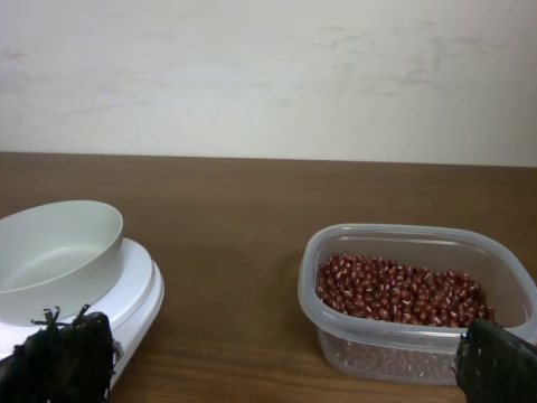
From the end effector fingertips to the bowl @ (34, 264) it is 326 mm.
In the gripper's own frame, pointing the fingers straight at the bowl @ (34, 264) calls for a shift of 233 mm to the left and 116 mm down.
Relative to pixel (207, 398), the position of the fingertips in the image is higher.
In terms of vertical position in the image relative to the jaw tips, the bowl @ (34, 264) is further up.
